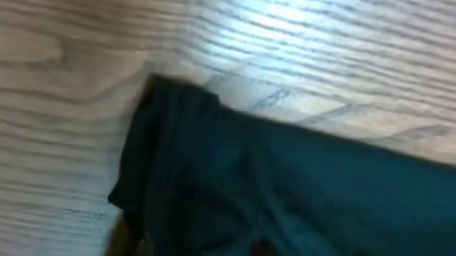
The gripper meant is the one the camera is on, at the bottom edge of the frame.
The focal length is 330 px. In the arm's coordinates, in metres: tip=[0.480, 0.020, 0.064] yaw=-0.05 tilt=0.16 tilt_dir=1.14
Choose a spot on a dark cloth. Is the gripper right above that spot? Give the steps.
Dark cloth: pixel (398, 227)
Going straight down, the gripper lands at: (192, 160)
Error right in the picture ≈ 0.113 m
Error up in the picture ≈ -0.041 m
Picture right, in the arm's axes = (cos(yaw), sin(yaw)) = (cos(-0.05), sin(-0.05)) = (0.999, -0.050)
Picture up, in the arm's axes = (-sin(yaw), cos(yaw)) = (0.050, 0.999)
Move = error right × picture right + error up × picture up = 0.113 × (0.999, -0.050) + (-0.041) × (0.050, 0.999) = (0.111, -0.047) m
New position = tip + move = (0.480, 0.020) + (0.111, -0.047) = (0.591, -0.027) m
Distance to move = √(0.111² + (-0.047)²) = 0.121 m
Lined up (within 0.02 m)? 0.121 ≥ 0.02, so no
